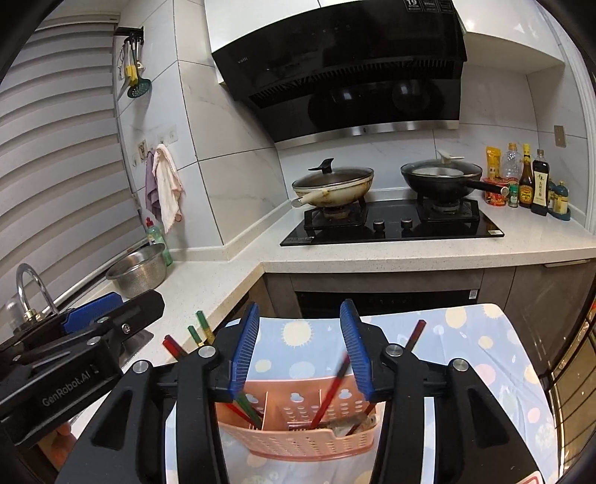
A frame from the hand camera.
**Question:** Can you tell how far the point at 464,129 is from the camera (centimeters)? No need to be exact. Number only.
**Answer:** 76

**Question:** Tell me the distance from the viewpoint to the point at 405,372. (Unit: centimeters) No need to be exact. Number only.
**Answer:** 7

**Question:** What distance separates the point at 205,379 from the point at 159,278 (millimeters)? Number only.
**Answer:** 810

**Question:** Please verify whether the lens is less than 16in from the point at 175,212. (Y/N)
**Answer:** N

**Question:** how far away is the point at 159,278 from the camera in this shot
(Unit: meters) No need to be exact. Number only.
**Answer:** 0.72

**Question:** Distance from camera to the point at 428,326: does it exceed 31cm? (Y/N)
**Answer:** Y

